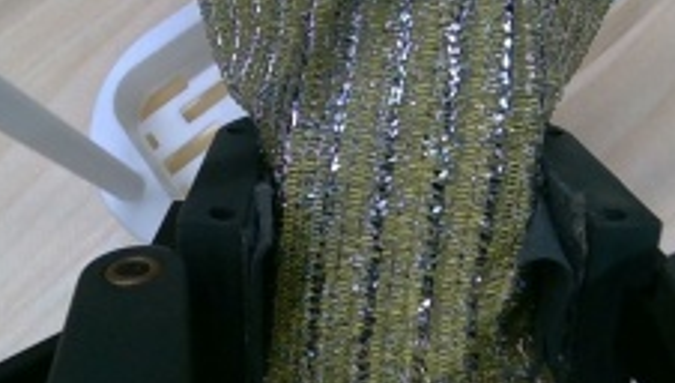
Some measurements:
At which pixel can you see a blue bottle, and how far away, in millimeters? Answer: Can't see any blue bottle
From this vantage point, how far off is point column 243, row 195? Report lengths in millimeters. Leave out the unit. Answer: 80
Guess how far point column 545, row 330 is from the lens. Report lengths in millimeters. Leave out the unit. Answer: 82
